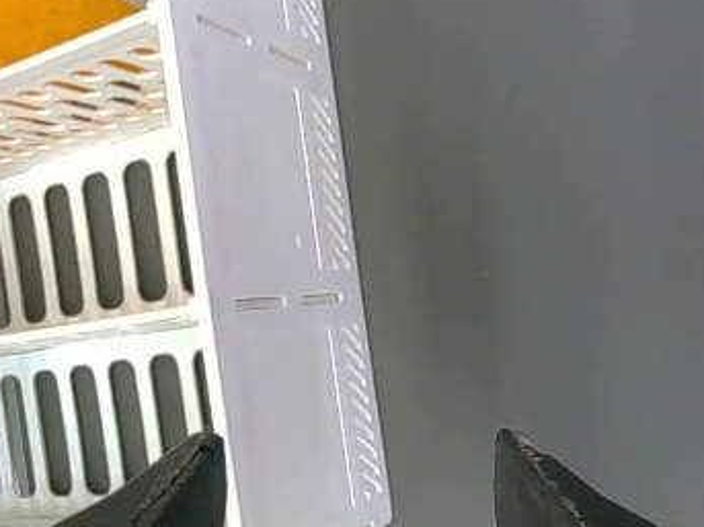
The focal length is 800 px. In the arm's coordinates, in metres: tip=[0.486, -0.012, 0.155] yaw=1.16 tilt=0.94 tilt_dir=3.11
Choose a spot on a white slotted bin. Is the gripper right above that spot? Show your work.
White slotted bin: pixel (60, 263)
Where the gripper would land: (539, 397)
Error right in the image ≈ -0.213 m
Error up in the image ≈ 0.052 m
Image right, in the arm's axes = (cos(yaw), sin(yaw)) = (cos(1.16), sin(1.16)) = (0.399, 0.917)
Image up, in the arm's axes = (-sin(yaw), cos(yaw)) = (-0.917, 0.399)
Move = error right × image right + error up × image up = -0.213 × (0.399, 0.917) + 0.052 × (-0.917, 0.399) = (-0.133, -0.175) m
New position = tip + move = (0.486, -0.012) + (-0.133, -0.175) = (0.353, -0.187) m
Length of the move = √((-0.133)² + (-0.175)²) = 0.220 m
Lined up (within 0.02 m)? 0.220 ≥ 0.02, so no
